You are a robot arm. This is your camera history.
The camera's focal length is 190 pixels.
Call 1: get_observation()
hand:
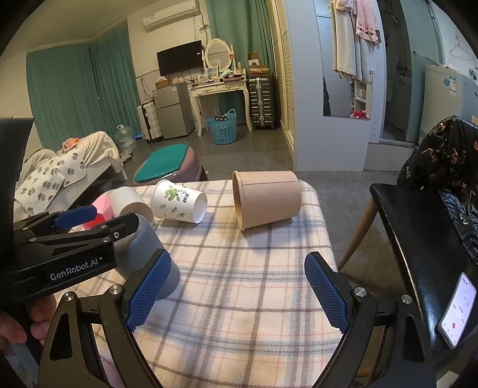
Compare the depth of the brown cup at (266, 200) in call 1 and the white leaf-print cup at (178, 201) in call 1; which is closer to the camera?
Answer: The nearer one is the brown cup.
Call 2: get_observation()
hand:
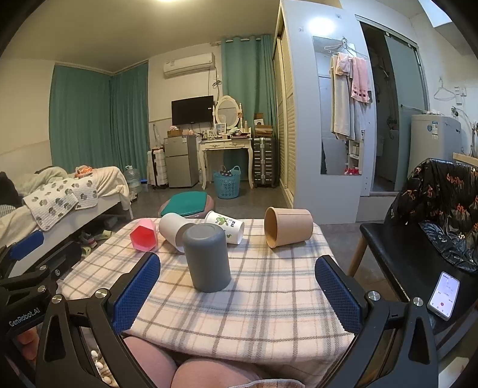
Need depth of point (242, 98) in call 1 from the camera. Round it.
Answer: I'd say 92 inches.
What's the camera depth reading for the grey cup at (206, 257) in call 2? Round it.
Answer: 10 inches.
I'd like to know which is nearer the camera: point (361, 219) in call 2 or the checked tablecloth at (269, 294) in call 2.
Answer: The checked tablecloth at (269, 294) in call 2 is nearer.
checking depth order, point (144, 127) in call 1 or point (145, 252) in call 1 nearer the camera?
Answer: Point (145, 252) in call 1, I think.
